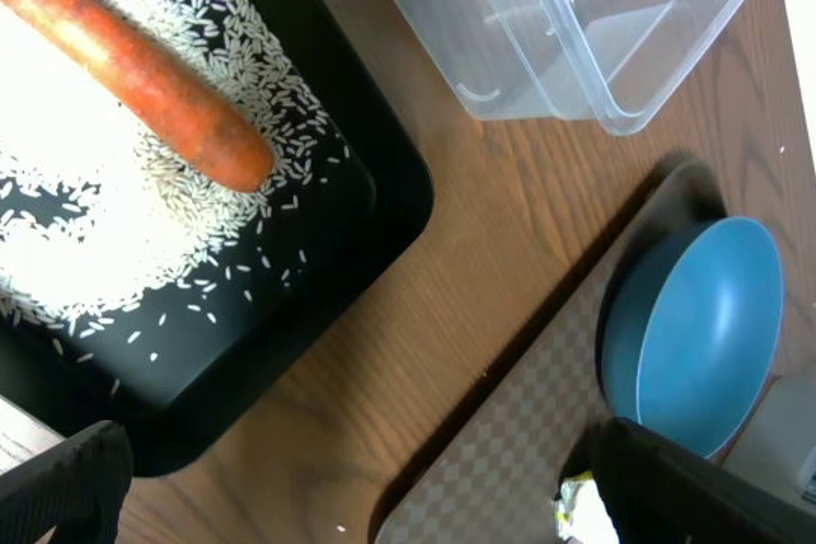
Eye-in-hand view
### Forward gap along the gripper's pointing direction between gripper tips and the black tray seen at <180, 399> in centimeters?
11.1 cm

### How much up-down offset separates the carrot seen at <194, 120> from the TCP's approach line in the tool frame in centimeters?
4.2 cm up

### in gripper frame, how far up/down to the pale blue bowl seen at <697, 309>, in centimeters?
14.3 cm down

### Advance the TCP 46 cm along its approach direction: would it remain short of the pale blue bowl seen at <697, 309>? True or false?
false

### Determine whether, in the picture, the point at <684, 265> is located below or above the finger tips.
above

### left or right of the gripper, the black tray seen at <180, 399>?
left

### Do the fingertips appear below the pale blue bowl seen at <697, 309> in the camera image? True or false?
true

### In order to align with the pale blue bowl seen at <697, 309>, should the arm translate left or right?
right

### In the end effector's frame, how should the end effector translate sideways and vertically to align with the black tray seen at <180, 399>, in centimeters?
8.6 cm left, 8.4 cm down

